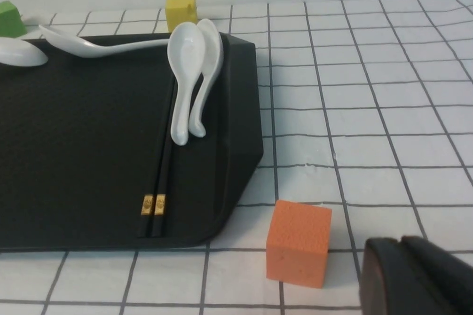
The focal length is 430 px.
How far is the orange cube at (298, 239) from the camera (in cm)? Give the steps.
Actual size ~ 5.0 cm
Endpoints: (292, 284), (303, 203)
Size in the image = sqrt((303 - 292)**2 + (284 - 203)**2) = 82 px
Distance = focal length * actual size / size in the image = 430 * 5.0 / 82 = 26.2 cm
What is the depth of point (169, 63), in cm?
47.0
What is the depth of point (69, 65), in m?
0.48
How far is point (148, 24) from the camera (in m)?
0.56
